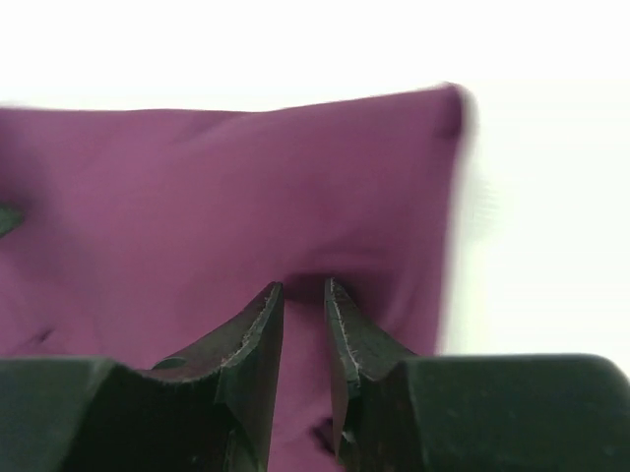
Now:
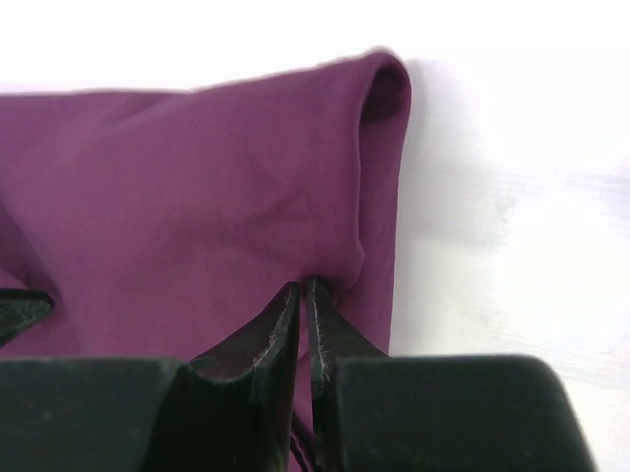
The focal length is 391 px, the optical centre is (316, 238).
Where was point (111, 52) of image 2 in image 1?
[155, 75]
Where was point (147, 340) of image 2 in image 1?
hidden
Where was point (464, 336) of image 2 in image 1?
[499, 348]
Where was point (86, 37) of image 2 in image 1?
[131, 61]
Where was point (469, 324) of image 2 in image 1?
[504, 335]
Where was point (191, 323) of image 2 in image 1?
hidden
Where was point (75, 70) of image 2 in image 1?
[117, 91]
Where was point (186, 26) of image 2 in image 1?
[232, 50]
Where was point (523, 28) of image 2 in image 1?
[561, 56]
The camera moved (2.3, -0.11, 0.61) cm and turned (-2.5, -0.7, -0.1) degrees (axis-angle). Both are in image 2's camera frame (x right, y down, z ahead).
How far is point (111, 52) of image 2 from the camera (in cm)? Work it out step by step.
Same point in image 1: (155, 75)
Lens distortion: small
With the camera's turn undone = (155, 75) rotated by (2.5, 0.7, 0.1) degrees = (158, 55)
Parallax in x = 158 - 111 = 47 px
Pixels from centre = 158 - 316 = -158 px
Depth = (focal length × move right - pixels from centre × move ahead) / parallax = (391 × 2.3 - (-158) × 0.61) / 47 = (899.3 - (-96.38)) / 47 = 995.68 / 47 = 21.2 cm
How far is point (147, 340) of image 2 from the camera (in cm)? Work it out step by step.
Same point in image 1: hidden, so can't triangulate
Depth ≈ 21.4 cm
